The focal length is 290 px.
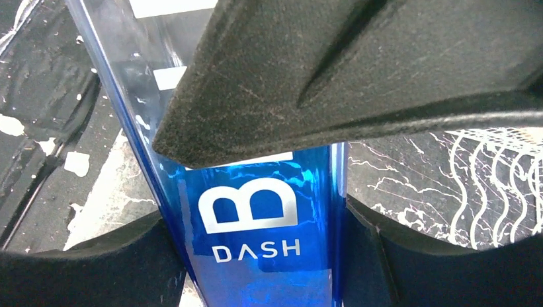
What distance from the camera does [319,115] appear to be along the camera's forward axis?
6.1 cm

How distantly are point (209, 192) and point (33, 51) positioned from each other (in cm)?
24.2

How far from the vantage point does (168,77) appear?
78 mm

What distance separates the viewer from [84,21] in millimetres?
72

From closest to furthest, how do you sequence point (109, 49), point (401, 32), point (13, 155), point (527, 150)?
point (401, 32), point (109, 49), point (13, 155), point (527, 150)

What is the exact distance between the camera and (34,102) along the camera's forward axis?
22.7cm

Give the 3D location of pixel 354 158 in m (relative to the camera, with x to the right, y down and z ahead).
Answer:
(0.095, 0.005, 0.327)

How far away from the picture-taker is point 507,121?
55mm

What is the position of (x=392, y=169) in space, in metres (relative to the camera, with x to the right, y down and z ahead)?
(0.145, 0.019, 0.344)

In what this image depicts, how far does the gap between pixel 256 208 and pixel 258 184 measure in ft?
0.033

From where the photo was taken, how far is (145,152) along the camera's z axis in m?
0.089

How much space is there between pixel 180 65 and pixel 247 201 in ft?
0.155

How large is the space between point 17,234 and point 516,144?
609 mm

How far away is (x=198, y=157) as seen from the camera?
0.070 meters

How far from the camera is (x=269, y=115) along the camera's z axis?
62 millimetres

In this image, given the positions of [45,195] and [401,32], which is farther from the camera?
[45,195]

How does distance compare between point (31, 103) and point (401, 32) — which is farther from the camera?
point (31, 103)

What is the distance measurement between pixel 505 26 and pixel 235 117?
5.2 centimetres

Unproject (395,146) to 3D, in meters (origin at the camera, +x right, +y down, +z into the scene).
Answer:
(0.151, -0.009, 0.351)

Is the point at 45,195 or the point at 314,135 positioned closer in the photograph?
the point at 314,135

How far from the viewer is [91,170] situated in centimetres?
23.6

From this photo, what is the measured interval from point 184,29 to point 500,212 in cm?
48.8

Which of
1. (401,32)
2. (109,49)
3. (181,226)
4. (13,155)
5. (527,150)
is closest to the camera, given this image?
(401,32)
